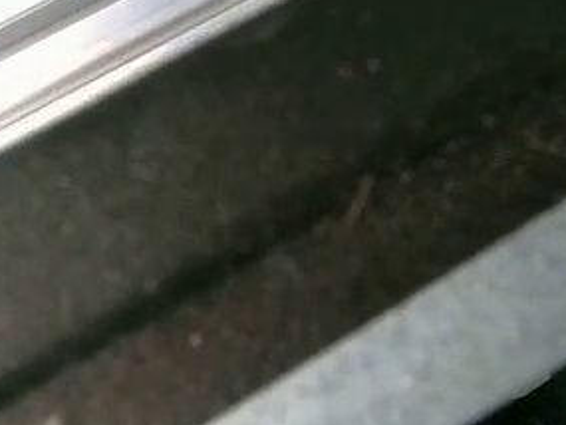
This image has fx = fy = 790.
I'm wondering how far the point at (288, 126) is from the point at (98, 314). Report lengths in millimetres. Leave out the unit. 10
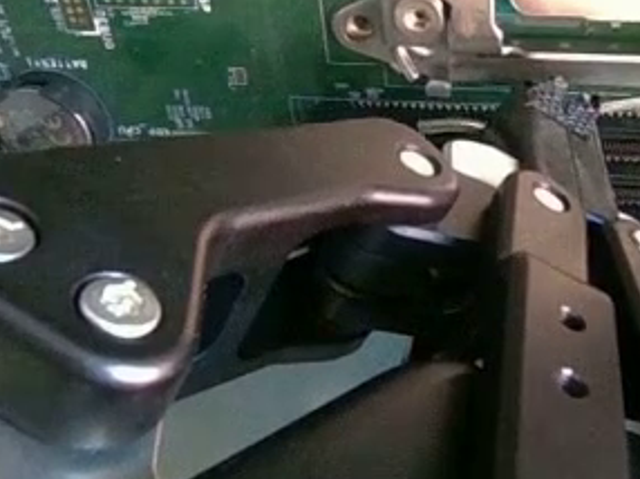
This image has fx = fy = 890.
I'm wondering how far the point at (480, 155) is from the point at (549, 57). Report lengths in millimetres. Leave out the unit. 32
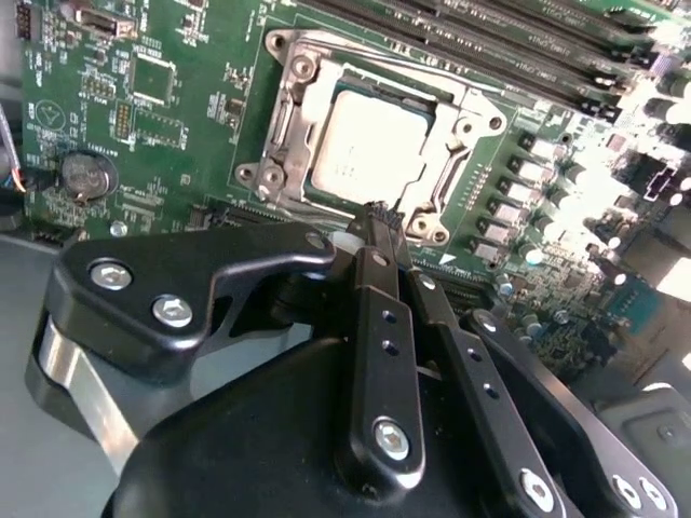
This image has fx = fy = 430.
I'm wondering how far the point at (107, 369) is from the point at (152, 38). Report lengths in millimetres. Leave out the unit. 146
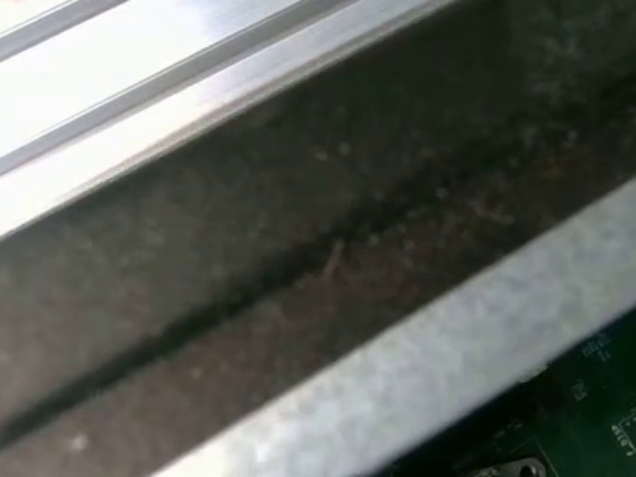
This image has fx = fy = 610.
I'm wondering how far the point at (356, 5) is from the point at (629, 369). Report lengths in millimetres. Leave out the unit. 152
